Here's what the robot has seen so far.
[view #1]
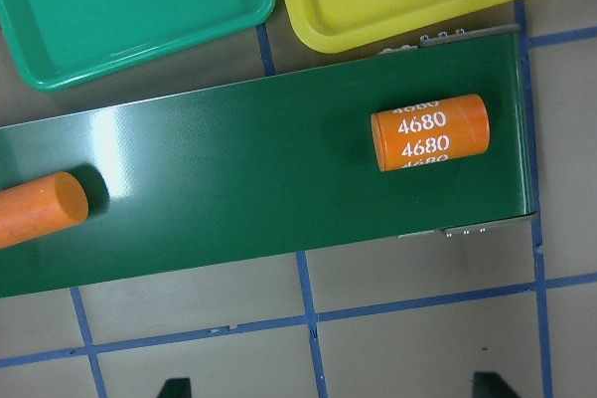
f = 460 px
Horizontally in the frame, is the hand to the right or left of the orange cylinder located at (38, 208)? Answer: right
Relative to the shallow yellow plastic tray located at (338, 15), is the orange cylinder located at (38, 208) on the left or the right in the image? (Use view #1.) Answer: left
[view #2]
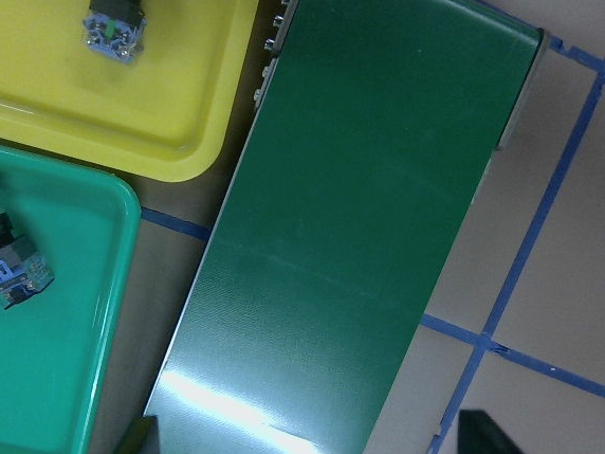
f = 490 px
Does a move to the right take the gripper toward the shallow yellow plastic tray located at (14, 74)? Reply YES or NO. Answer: NO
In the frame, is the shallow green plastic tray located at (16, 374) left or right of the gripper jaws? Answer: left
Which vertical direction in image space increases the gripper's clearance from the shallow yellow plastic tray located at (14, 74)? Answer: down
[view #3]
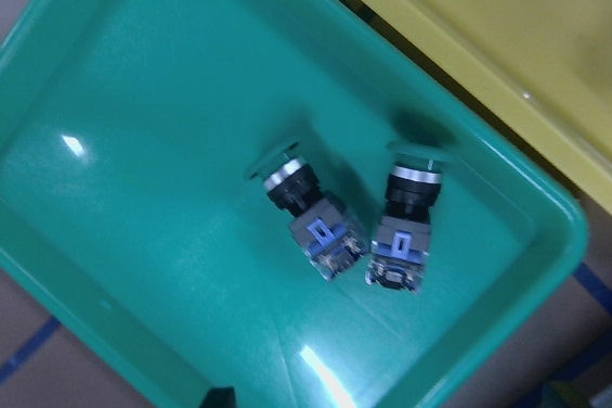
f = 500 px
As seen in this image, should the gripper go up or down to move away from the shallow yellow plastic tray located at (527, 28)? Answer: down
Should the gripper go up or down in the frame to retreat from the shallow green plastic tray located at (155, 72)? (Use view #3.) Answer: down
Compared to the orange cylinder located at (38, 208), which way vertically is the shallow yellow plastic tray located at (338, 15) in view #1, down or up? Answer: up
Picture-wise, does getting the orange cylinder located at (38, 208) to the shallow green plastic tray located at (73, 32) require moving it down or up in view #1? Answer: up
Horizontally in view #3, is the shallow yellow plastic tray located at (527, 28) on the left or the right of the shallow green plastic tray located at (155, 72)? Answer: right
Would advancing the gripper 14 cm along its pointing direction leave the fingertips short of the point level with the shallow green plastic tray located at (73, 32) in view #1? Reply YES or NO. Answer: YES
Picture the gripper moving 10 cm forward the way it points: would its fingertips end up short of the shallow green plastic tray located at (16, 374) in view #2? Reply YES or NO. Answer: YES
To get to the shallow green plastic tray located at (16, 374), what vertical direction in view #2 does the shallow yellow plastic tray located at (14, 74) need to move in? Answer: down
